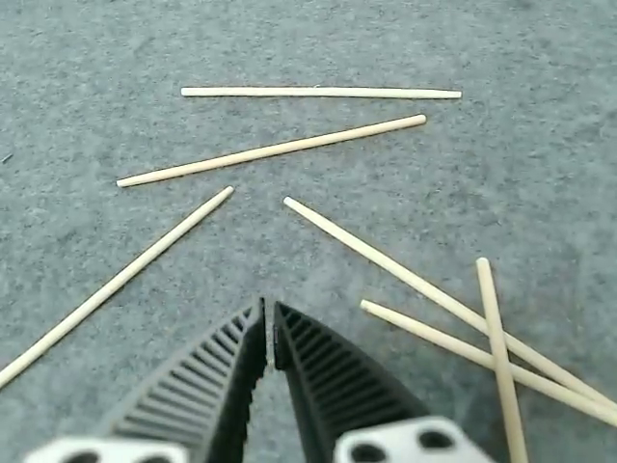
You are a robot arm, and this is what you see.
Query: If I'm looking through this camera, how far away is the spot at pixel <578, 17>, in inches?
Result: 9.7 in, roughly.
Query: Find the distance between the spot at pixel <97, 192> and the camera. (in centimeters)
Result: That's 19.7 cm.
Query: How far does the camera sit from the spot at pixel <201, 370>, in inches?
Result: 3.8 in or so.
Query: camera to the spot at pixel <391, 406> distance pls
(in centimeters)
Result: Maybe 8.5 cm.
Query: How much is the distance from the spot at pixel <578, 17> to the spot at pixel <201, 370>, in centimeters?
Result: Looks like 27.9 cm.
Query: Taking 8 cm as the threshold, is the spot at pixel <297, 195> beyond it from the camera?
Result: Yes
